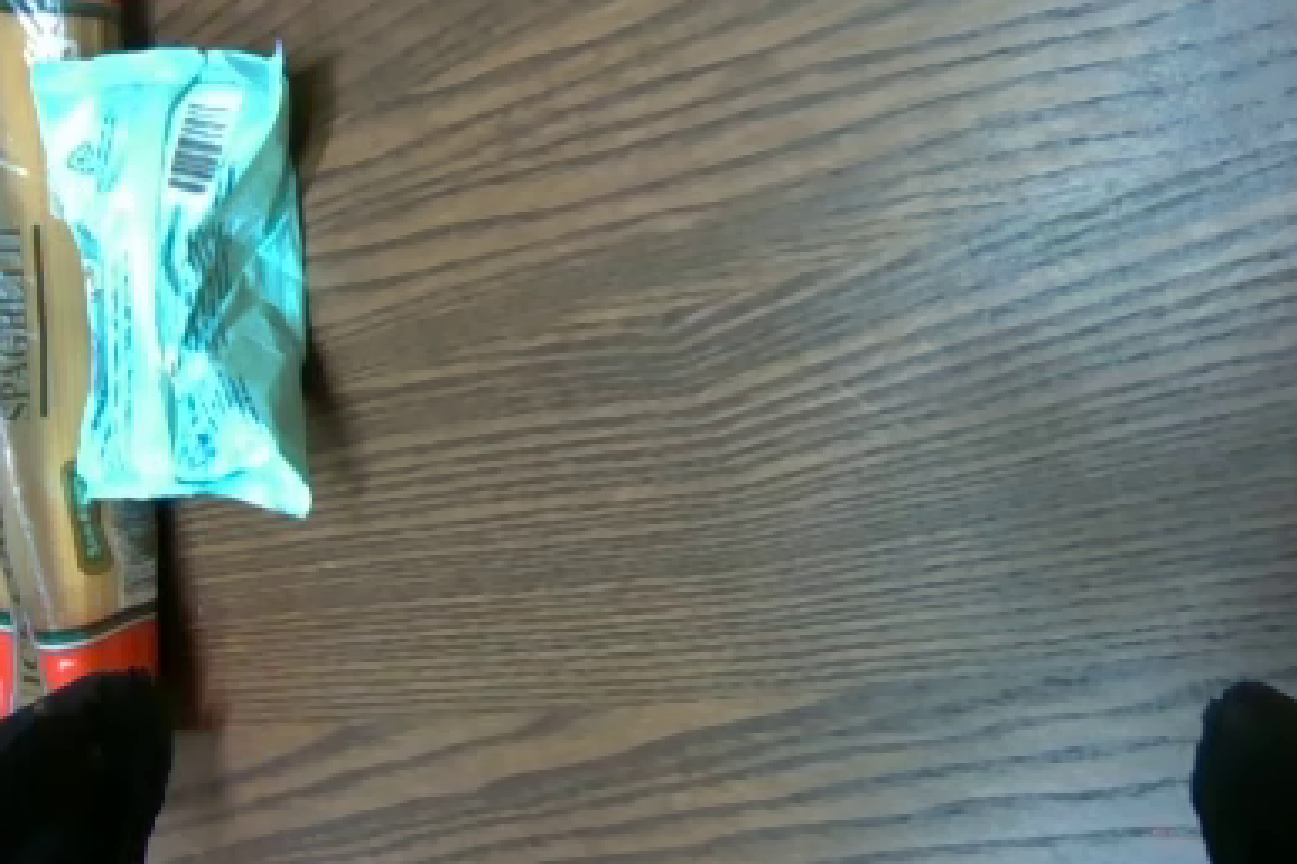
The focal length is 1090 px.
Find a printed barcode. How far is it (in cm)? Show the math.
Position in the image: (210, 109)
Edge pixels: (184, 188), (214, 96)
Size in the image = √((214 - 184)² + (188 - 96)²) = 97 px
Real size ≈ 2.5 cm
Distance from the camera = focal length · real size / size in the image = 1090 · 2.5 / 97 = 28.1 cm
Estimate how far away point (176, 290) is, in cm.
28.2
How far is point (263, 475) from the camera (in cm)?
28.2
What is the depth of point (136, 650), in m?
0.324
